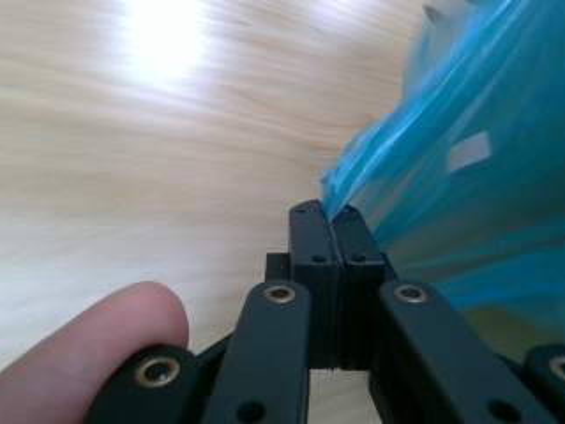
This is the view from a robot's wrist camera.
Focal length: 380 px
Q: Quick one: depth of the spot at pixel (113, 170) in inches?
A: 5.7in.
Q: Give an estimate of the distance between the spot at pixel (62, 158) and the spot at pixel (150, 212). Give it in inches.
A: 1.4in.
Q: Compared with the spot at pixel (59, 311), is the spot at pixel (398, 320) farther from the camera?
A: No.
Q: Give me the depth of the spot at pixel (62, 158). Give it in inches.
A: 5.4in.
Q: Tell me which of the spot at pixel (207, 341) and the spot at pixel (304, 281) sits nearer to the lens.
A: The spot at pixel (304, 281).
Q: what depth is the spot at pixel (150, 212) at
Give it in inches.
A: 5.6in.
